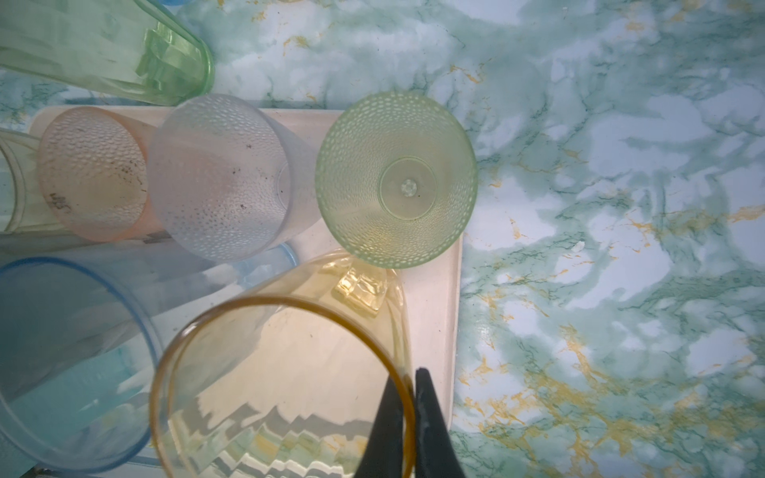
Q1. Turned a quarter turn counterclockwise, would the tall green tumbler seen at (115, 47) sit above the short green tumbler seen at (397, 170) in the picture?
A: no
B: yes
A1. A: no

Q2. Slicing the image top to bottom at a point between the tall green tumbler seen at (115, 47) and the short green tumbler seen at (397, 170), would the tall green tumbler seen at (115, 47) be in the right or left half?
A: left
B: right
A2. A: left

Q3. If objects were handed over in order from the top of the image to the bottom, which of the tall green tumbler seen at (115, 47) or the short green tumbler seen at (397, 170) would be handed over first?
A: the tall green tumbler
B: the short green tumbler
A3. A: the tall green tumbler

